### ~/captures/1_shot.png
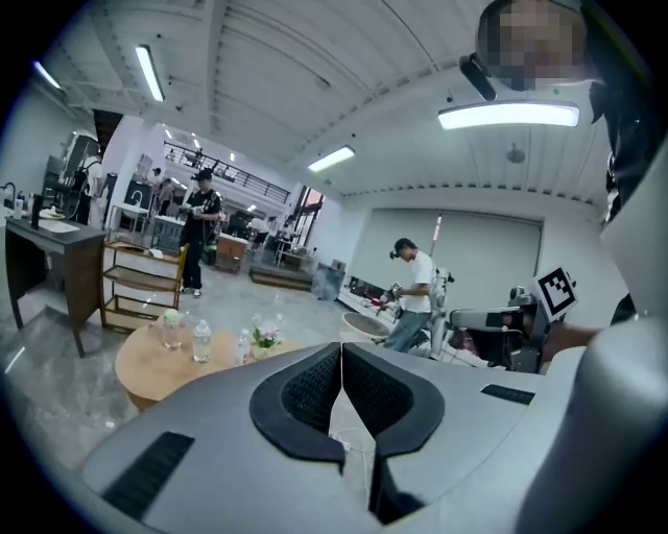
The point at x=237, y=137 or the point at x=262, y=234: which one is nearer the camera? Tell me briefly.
Should be the point at x=237, y=137.
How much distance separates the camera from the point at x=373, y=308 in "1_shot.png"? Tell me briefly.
9.9 ft from the camera.
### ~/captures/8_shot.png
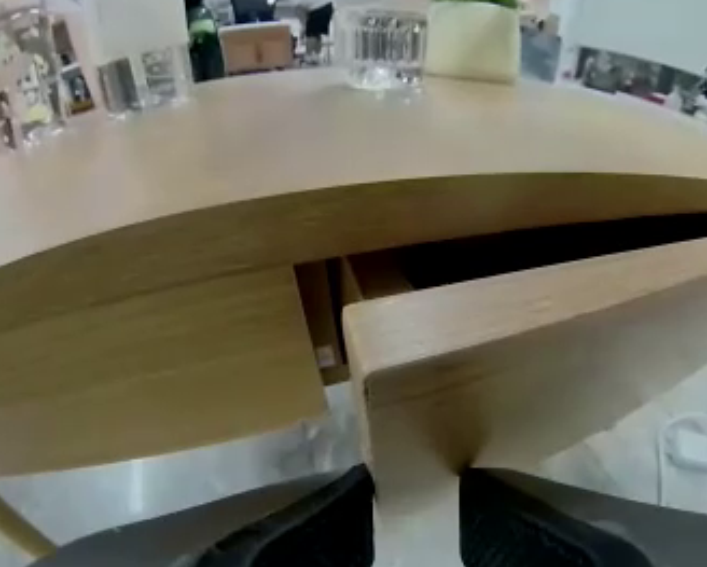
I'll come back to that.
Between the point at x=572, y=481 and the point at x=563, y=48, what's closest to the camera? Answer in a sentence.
The point at x=572, y=481 is nearer.
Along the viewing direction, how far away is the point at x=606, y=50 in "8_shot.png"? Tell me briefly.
6.2 ft, roughly.
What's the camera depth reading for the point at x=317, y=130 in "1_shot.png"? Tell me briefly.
Around 6.6 ft.
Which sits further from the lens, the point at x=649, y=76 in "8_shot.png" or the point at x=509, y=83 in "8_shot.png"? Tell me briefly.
Looks like the point at x=649, y=76 in "8_shot.png".
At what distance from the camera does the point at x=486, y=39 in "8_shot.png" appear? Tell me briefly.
Roughly 0.8 ft from the viewpoint.
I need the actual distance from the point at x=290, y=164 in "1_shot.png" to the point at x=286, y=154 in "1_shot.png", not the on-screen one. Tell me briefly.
Close to 0.8 ft.
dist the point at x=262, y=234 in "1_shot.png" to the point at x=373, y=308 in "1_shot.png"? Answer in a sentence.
That's roughly 12.3 ft.
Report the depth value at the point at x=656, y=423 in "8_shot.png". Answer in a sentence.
It's about 1.3 ft away.
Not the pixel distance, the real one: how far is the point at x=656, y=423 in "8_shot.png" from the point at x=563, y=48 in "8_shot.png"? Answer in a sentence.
It comes to 10.7 ft.
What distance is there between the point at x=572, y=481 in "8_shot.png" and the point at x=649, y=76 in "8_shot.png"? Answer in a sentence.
It comes to 9.9 ft.
